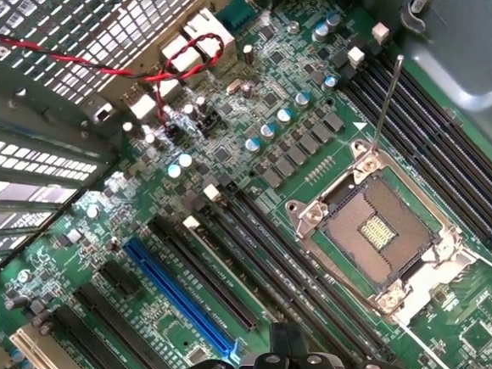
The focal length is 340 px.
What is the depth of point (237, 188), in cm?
19.4
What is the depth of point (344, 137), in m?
0.209
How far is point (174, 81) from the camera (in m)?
0.194
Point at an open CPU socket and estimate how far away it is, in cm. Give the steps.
Location: (378, 233)
Edge pixels: (333, 276), (423, 192)
Apparent size = √((423 - 333)² + (276 - 192)²) = 123 px
True size ≈ 7.8 cm
Distance from the camera = focal length × true size / apparent size = 340 × 7.8 / 123 = 21.6 cm
